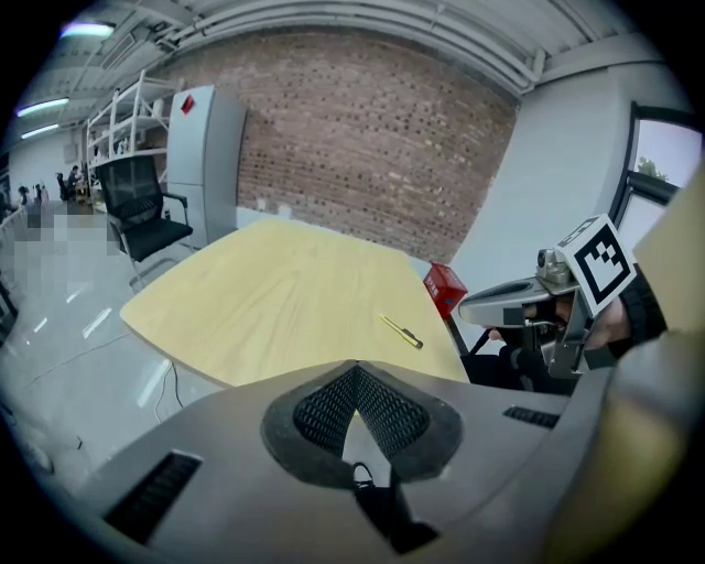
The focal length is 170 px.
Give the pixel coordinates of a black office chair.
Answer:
(144, 215)

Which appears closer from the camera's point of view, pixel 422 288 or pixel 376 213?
pixel 422 288

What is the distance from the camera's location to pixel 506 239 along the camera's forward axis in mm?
1094

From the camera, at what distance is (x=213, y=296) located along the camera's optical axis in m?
0.228

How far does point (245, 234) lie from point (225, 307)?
1.008ft

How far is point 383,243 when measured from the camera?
1773 mm

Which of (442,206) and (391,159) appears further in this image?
(442,206)

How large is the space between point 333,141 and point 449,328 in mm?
2188

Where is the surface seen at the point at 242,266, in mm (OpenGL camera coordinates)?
(-237, 29, -314)

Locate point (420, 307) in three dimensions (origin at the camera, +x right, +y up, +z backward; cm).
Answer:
(15.2, -6.5, -36.7)

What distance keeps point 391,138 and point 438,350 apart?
168.2 centimetres

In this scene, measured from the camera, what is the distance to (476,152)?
3.769 ft

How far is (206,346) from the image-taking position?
163mm

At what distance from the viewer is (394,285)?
41.9cm

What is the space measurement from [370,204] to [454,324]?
1.503 metres

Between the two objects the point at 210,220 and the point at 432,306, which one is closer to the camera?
the point at 432,306

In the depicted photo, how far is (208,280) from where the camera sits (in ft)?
0.823

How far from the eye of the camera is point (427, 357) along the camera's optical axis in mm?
250
